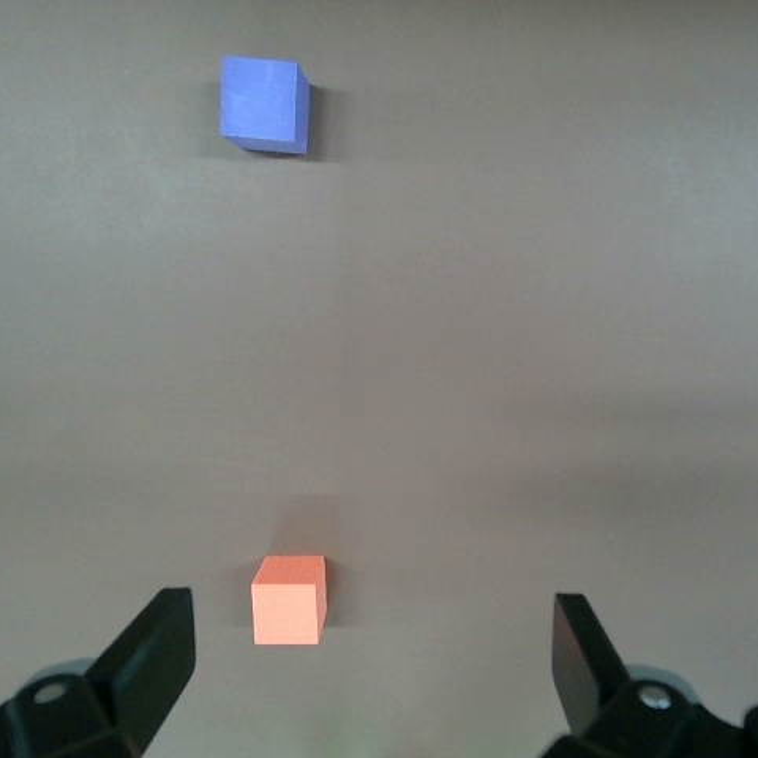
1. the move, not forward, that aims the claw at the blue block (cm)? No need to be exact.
left by 11, up by 25
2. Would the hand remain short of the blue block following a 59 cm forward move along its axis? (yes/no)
no
